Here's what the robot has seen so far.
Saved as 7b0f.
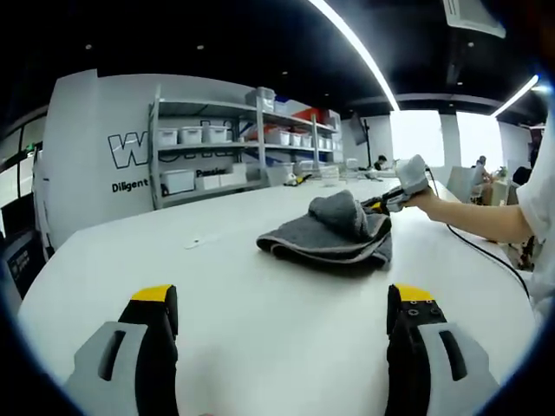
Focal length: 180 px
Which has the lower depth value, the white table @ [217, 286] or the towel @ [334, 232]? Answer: The white table.
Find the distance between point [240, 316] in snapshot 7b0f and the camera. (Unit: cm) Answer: About 15.6 cm.
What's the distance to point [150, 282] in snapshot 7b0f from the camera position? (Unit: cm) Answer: About 20.0 cm.
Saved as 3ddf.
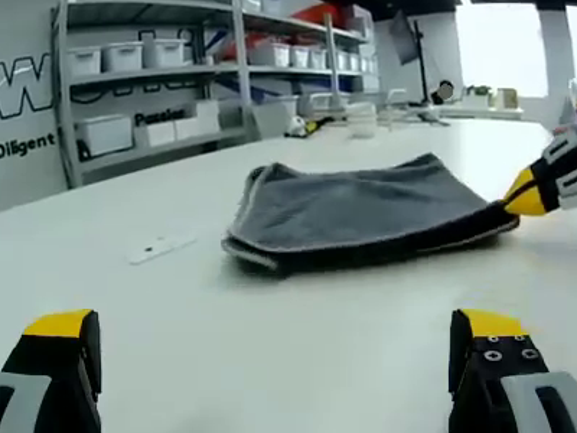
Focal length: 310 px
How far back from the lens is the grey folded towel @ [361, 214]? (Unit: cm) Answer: About 36.8 cm.
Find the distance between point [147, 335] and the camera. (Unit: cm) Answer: About 20.9 cm.
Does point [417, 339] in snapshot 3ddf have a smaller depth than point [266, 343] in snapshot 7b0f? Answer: No.
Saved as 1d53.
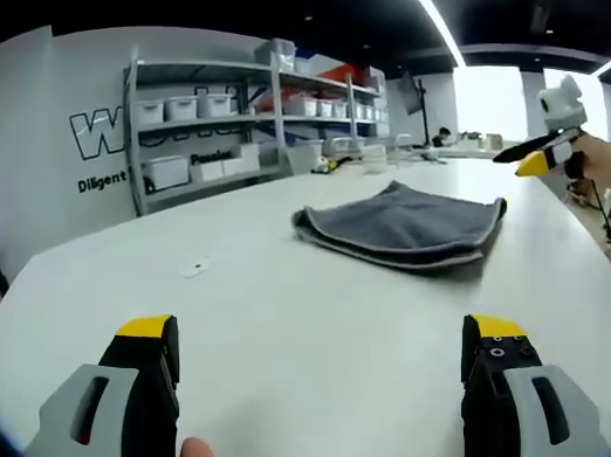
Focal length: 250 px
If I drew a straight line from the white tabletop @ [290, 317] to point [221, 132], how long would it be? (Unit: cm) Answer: About 285.7 cm.
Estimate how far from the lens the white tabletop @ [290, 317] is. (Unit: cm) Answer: About 23.2 cm.
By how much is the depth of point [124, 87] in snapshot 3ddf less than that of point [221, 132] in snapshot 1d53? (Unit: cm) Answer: 45.1 cm.
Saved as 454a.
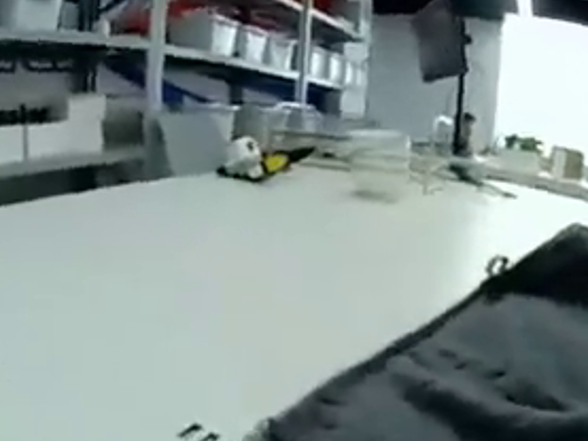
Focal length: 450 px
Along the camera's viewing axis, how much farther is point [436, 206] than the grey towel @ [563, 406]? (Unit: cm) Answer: About 67.2 cm.
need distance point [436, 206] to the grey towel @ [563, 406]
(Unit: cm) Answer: About 69.7 cm.
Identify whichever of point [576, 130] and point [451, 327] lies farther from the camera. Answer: Point [576, 130].
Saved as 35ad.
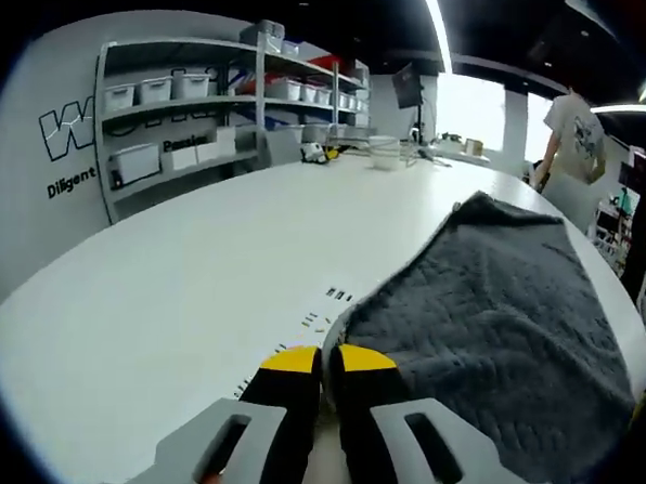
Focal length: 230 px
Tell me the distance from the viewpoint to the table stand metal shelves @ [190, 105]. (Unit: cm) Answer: About 143.9 cm.
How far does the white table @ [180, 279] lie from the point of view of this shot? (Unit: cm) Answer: About 23.9 cm.
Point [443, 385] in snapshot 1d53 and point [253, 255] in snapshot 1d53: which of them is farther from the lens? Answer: Point [253, 255] in snapshot 1d53.
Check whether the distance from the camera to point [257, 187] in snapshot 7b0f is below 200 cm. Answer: No.
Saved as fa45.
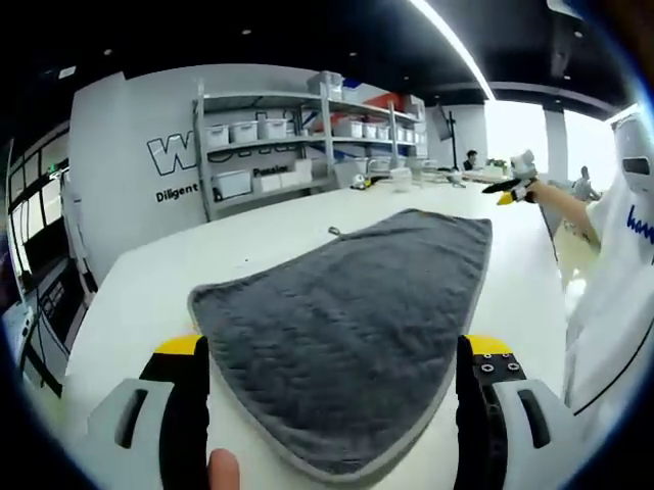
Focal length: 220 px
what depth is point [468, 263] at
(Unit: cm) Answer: About 34.6 cm.
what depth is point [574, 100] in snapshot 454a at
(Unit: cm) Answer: About 503.5 cm.
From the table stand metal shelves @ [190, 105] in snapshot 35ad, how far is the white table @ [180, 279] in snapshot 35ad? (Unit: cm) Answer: About 193.4 cm.
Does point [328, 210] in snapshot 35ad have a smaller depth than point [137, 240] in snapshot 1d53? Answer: Yes.
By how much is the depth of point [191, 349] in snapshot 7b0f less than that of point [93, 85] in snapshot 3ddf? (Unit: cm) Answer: 181.9 cm.
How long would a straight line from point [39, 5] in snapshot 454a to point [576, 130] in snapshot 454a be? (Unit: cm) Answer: About 594.8 cm.
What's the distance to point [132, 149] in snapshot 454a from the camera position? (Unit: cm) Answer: About 211.8 cm.
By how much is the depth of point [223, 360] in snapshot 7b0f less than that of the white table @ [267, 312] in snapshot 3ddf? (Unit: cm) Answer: 13.5 cm.
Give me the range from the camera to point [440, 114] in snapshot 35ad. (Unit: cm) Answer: About 467.1 cm.
